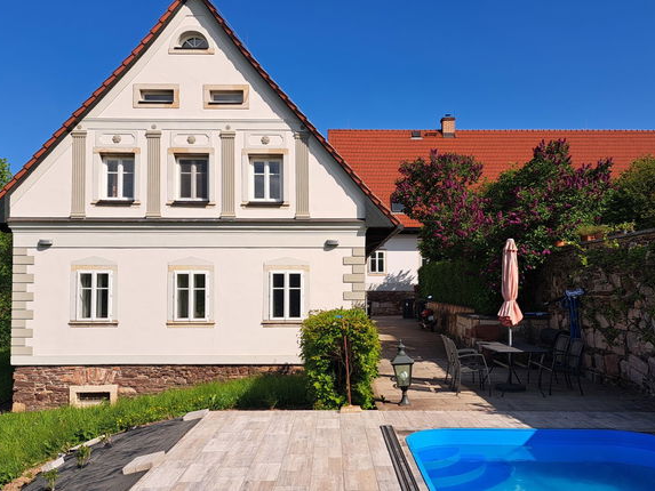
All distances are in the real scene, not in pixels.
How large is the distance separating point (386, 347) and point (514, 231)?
5.70 metres

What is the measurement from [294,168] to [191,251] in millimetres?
3143

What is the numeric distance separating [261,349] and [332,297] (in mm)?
2048

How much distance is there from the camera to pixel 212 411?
29.0ft

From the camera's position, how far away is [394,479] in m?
5.53

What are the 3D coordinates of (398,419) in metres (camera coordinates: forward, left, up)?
(8.05, -1.13, -2.79)

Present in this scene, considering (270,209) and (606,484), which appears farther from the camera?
(270,209)

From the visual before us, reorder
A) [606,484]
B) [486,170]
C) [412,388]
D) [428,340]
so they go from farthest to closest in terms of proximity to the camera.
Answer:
[486,170]
[428,340]
[412,388]
[606,484]

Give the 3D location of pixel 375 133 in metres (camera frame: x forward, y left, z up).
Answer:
(33.55, -3.20, 7.51)

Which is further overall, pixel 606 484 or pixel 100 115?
pixel 100 115

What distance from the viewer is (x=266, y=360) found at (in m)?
11.6

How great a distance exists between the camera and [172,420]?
27.9 feet

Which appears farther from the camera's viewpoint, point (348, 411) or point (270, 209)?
point (270, 209)

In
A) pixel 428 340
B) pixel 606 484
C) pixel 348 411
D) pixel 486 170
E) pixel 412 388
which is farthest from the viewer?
pixel 486 170

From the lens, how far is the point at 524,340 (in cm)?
1341

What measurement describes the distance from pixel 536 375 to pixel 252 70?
32.2ft

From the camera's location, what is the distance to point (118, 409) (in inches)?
382

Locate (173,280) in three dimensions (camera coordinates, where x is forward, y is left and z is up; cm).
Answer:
(1178, 363, -82)

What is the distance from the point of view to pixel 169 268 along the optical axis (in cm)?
1180

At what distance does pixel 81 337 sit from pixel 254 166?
5692 mm

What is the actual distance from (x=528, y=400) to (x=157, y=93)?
34.7 ft

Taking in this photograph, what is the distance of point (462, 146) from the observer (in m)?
32.6

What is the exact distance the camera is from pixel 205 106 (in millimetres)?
12038
